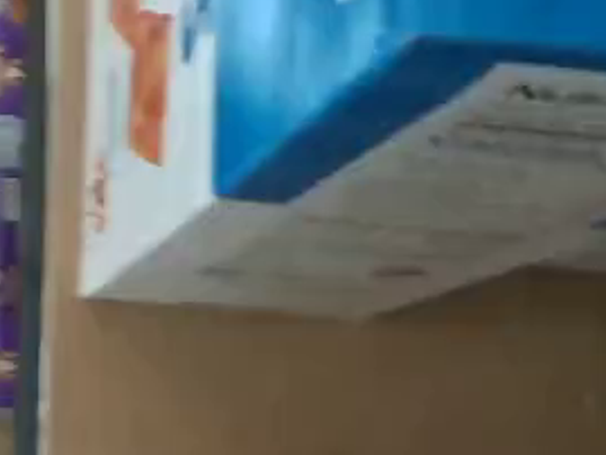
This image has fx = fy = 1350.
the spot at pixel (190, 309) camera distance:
33.6 centimetres
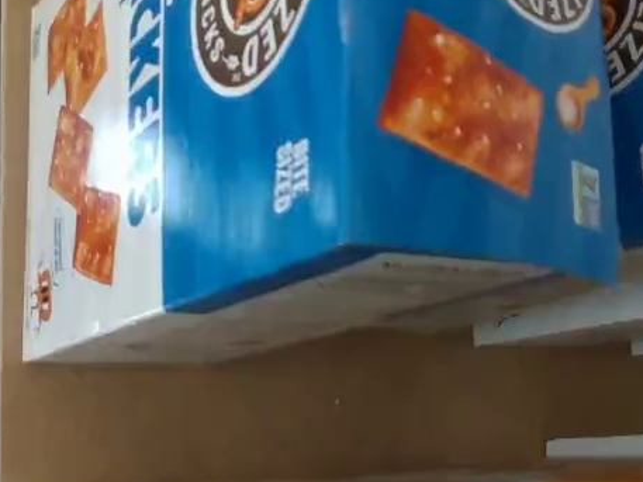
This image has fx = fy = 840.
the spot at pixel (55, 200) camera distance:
29.0 centimetres
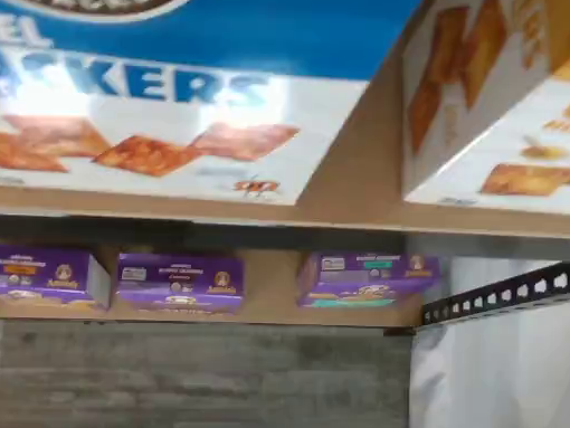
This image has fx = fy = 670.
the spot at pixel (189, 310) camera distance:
85.5 centimetres
